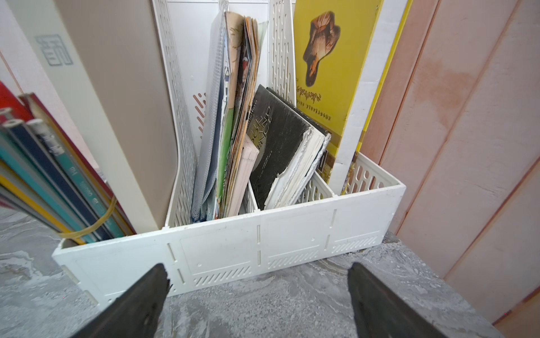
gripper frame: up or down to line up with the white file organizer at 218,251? Down
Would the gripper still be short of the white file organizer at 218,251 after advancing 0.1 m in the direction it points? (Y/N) N
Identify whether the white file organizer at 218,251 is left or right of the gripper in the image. Left
